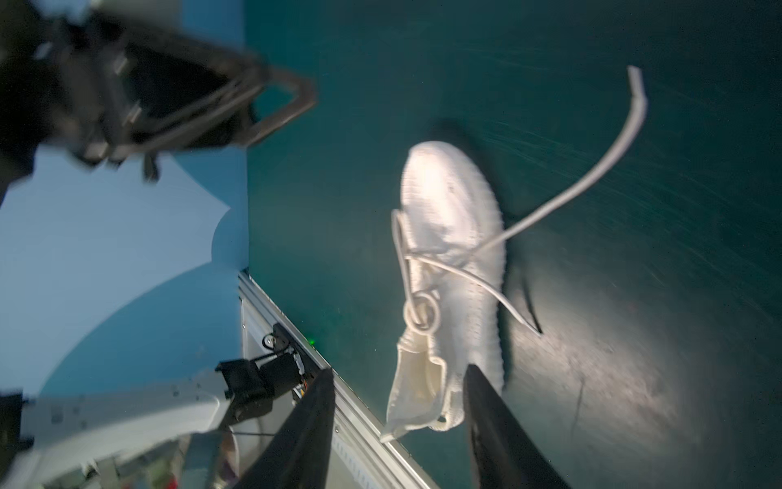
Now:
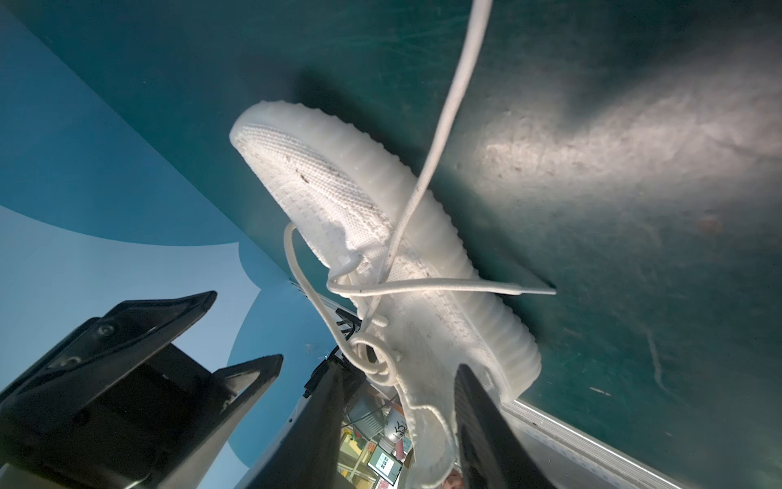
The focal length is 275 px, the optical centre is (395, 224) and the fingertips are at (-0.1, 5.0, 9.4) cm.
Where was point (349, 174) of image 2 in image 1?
[478, 203]
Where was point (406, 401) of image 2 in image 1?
[427, 353]
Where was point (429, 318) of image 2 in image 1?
[460, 314]
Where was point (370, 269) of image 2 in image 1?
[448, 259]
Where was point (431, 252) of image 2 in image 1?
[491, 270]
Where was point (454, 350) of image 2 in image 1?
[462, 346]
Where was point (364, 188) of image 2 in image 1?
[481, 214]
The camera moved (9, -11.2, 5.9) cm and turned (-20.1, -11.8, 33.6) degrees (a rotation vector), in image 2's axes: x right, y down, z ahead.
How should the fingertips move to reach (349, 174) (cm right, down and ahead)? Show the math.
Same point in image 1: (478, 203)
Lens distortion: small
Corrected for the turn = (478, 203) rotated by (20.1, 11.8, -33.6) degrees = (494, 24)
Shift in y = 24 - 174 = -150 px
Pixels from centre = 24 - 224 = -200 px
Depth = (focal length * move down - pixels from centre * move ahead) / shift = (275 * (-11.2) - (-200) * 5.9) / (-150) = (-3080 - (-1180)) / (-150) = -1900 / (-150) = 12.7 cm
Right of the camera: about -2.1 cm
Down from the camera: about -2.1 cm
From the fingertips = (right, down, depth) - fingertips = (-2.1, -2.1, 12.7) - (-0.1, 5.0, 9.4) = (-2.0, -7.1, 3.3) cm
Would closing now pinch that exact spot? no
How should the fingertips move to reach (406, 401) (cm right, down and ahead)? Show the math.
Same point in image 1: (427, 353)
Lens distortion: small
Corrected for the turn = (427, 353) rotated by (20.1, 11.8, -33.6) degrees = (518, 204)
Shift in y = 204 - 401 = -197 px
Pixels from centre = 204 - 224 = -20 px
Depth = (focal length * move down - pixels from centre * move ahead) / shift = (275 * (-11.2) - (-20) * 5.9) / (-197) = (-3080 - (-118)) / (-197) = -2962 / (-197) = 15.0 cm
Right of the camera: about 0.6 cm
Down from the camera: about 9.1 cm
From the fingertips = (right, down, depth) - fingertips = (0.6, 9.1, 15.0) - (-0.1, 5.0, 9.4) = (0.7, 4.1, 5.6) cm
Would closing now pinch that exact spot? no
